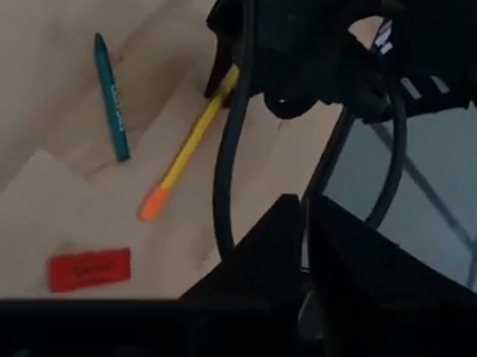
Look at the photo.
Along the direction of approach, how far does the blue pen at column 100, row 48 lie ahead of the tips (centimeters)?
19.9 centimeters.
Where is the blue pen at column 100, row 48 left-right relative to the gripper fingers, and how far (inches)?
Left: 4.9 inches.
